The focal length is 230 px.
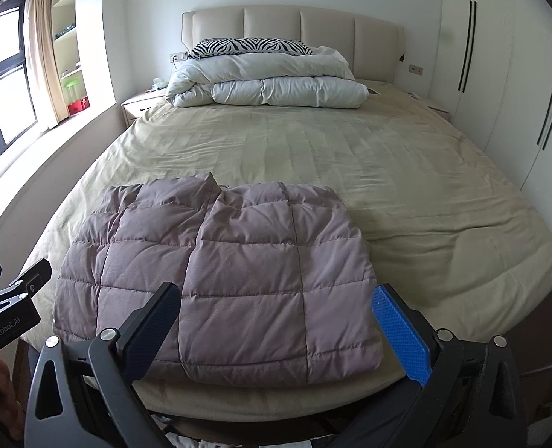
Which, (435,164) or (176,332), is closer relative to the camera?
(176,332)

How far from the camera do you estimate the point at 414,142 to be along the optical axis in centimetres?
73.8

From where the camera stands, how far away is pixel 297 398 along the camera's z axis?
0.250m

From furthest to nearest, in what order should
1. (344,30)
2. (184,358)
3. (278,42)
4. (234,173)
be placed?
(344,30)
(278,42)
(234,173)
(184,358)

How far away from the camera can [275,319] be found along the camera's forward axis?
0.268 meters

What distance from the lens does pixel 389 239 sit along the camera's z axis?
43.1 centimetres

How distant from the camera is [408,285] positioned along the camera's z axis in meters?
0.367

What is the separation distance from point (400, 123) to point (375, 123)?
0.155 meters

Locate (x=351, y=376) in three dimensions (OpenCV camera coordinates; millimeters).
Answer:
(101, 205, 249)

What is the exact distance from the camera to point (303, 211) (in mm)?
378

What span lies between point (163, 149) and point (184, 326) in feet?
1.994

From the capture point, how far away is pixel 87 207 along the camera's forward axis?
46.3 centimetres

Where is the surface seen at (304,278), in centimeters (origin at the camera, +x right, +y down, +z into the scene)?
(4.0, 7.5, 31.1)

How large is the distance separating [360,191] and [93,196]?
2.351 feet

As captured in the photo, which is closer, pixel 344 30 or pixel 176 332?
pixel 176 332

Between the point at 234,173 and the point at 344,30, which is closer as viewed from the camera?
the point at 234,173

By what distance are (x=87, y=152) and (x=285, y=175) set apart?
4.981ft

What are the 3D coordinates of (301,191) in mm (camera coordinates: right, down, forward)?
(47, -60, 417)

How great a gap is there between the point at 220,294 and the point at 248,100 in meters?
0.933

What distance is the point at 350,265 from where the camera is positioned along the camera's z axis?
0.324 m

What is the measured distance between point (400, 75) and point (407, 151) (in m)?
1.584

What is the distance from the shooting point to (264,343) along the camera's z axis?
248 millimetres

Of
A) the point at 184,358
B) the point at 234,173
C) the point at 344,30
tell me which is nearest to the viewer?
the point at 184,358
